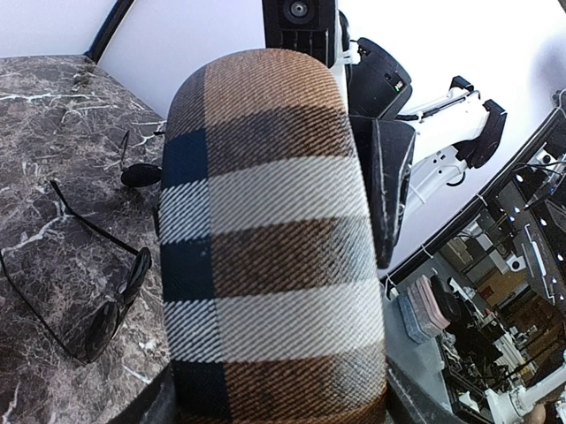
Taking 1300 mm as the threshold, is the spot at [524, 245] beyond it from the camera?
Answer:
nope
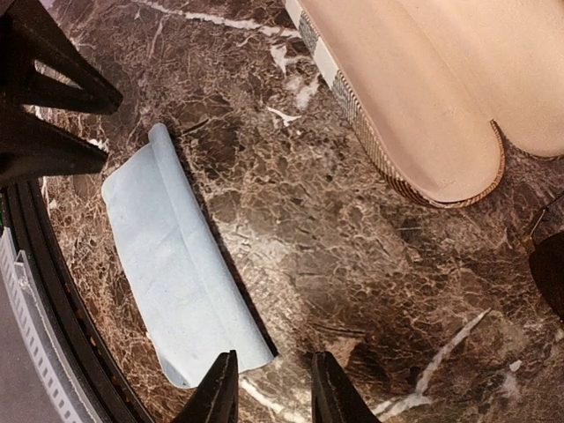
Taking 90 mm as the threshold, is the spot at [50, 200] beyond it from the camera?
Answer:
yep
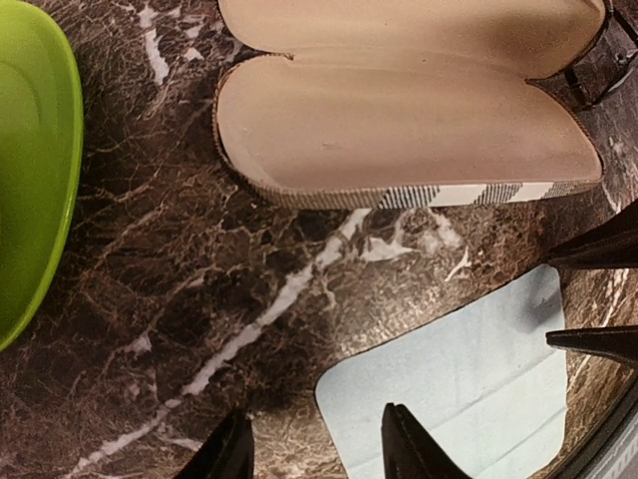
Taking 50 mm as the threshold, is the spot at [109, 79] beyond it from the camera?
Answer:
yep
